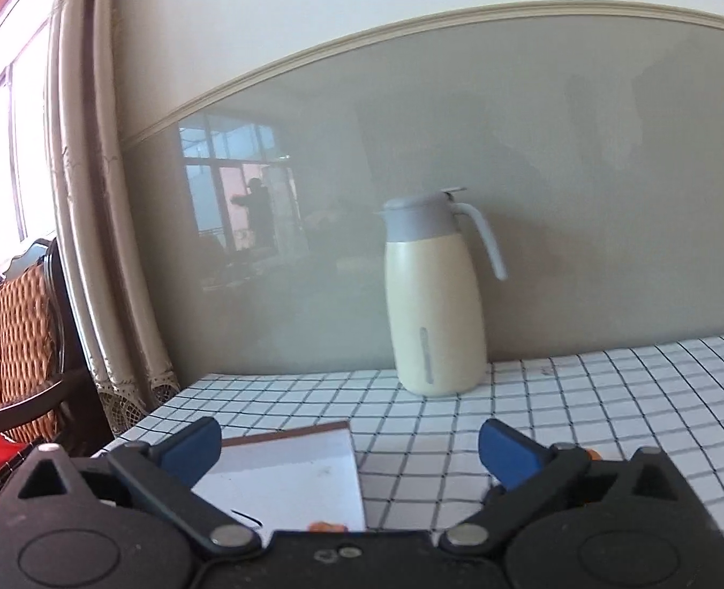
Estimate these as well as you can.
<question>Depth-wise, the box at pixel (x=297, y=478) or the cream thermos jug at pixel (x=434, y=296): which comes first? Reply in plain English.</question>
<answer>Depth-wise, of the box at pixel (x=297, y=478) and the cream thermos jug at pixel (x=434, y=296), the nearer is the box.</answer>
<question>I need to know: is the surface at (x=334, y=156) nearer the camera than the surface at (x=82, y=401) is? True or false?</question>
<answer>true</answer>
<question>What margin of depth does the surface at (x=171, y=200) have over the surface at (x=518, y=272)? Reply in plain English.</question>
<answer>In this image, the surface at (x=171, y=200) is behind the surface at (x=518, y=272) by roughly 16.7 cm.</answer>
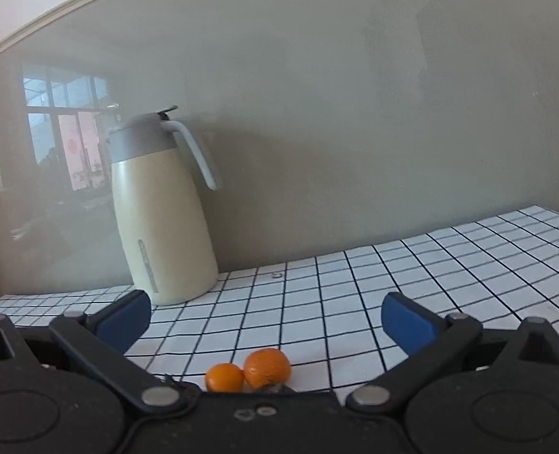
<question>Depth-wise, the surface at (x=301, y=140) or the surface at (x=488, y=268): which comes first? Reply in plain English.</question>
<answer>Depth-wise, of the surface at (x=301, y=140) and the surface at (x=488, y=268), the nearer is the surface at (x=488, y=268).</answer>
<question>I need to know: is the surface at (x=471, y=17) nearer the camera than the tablecloth at pixel (x=492, y=282) is? True or false?</question>
<answer>false</answer>
